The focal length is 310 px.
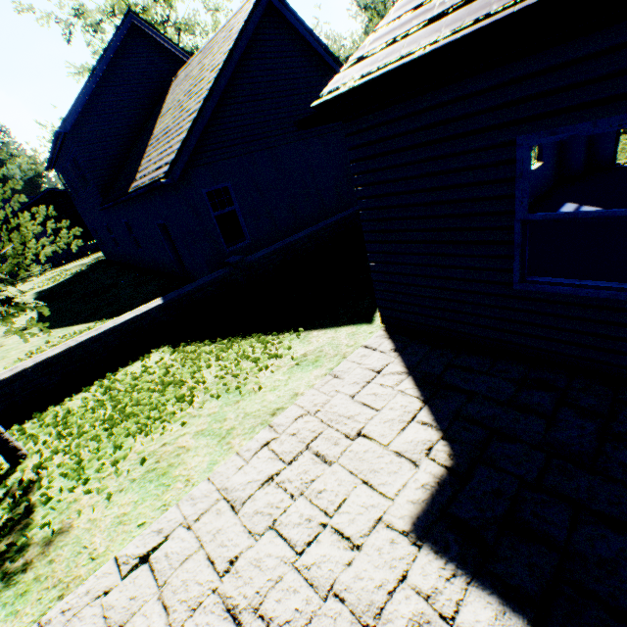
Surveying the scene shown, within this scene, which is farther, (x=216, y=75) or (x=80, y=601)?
(x=216, y=75)

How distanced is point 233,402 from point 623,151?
647 inches

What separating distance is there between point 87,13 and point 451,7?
119ft

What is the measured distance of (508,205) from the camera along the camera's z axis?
329 cm

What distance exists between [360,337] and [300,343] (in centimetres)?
111

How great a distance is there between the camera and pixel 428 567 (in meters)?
2.37

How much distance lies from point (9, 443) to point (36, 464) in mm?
606

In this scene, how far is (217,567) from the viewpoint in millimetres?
2756

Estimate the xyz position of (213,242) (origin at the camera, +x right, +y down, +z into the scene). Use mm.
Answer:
(-3286, -2324, 10258)

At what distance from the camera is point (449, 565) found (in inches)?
92.5

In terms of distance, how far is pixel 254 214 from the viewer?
11.1m

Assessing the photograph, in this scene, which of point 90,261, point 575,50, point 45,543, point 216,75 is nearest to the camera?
point 575,50

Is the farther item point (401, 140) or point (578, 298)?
point (401, 140)

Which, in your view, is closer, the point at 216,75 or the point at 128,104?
the point at 216,75

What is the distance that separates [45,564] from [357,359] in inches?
167

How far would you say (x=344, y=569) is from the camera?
2.50 meters

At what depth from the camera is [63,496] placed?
3.97 metres

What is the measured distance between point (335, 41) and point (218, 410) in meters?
50.0

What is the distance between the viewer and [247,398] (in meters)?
4.74

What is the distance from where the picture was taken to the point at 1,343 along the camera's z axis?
11.0m

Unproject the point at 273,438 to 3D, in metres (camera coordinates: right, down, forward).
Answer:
(-0.49, 1.55, 3.90)

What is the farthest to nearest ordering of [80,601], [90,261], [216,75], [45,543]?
[90,261]
[216,75]
[45,543]
[80,601]

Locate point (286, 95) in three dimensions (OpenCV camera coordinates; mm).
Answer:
(-955, -7730, 11117)
